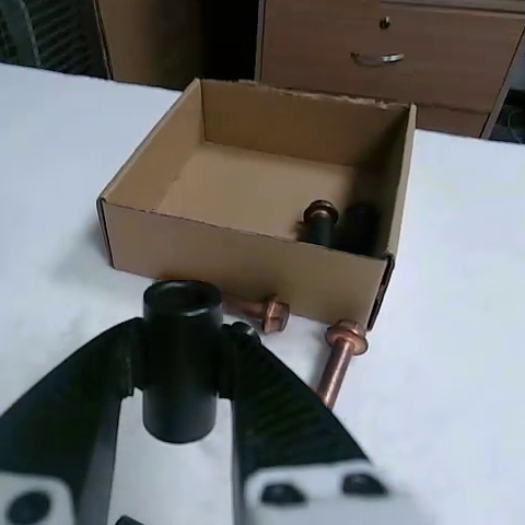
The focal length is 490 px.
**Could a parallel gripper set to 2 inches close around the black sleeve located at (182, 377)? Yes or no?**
Yes.

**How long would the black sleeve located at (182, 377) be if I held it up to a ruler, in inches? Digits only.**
1.8

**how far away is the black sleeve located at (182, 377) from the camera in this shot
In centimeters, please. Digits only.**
12.8

